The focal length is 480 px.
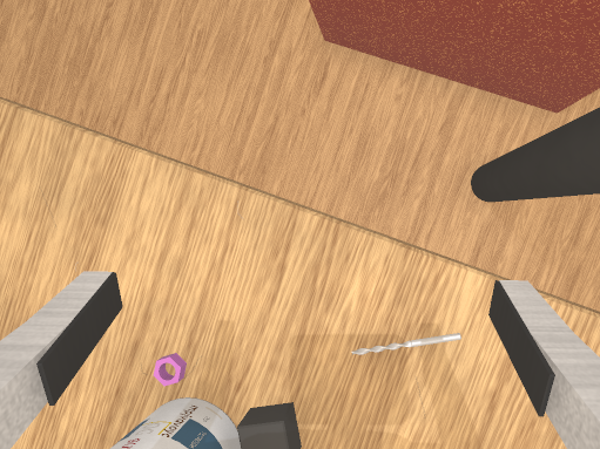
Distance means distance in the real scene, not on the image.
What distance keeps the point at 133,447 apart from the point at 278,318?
99 mm

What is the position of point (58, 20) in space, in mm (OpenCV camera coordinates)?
(-627, -533, 1277)

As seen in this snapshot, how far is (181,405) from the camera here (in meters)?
0.28

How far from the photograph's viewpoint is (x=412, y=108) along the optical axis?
43.64 inches

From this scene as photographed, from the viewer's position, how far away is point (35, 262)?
1.039ft

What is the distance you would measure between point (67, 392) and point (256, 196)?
177 millimetres

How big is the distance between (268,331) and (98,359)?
113mm

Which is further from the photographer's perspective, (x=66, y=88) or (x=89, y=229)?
(x=66, y=88)

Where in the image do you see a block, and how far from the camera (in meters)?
[269, 439], 0.262 meters

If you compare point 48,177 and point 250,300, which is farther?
point 48,177

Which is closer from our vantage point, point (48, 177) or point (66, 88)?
point (48, 177)

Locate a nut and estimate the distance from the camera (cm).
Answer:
[163,373], 29.8 cm

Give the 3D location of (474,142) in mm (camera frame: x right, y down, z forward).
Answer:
(408, -192, 1083)

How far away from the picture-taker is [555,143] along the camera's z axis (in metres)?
0.52

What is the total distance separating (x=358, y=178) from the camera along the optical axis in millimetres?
1138

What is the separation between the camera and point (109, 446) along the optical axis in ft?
1.02

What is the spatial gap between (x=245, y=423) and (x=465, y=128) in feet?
3.21

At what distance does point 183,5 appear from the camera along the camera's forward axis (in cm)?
121.0

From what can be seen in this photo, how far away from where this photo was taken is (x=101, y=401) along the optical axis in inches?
12.24
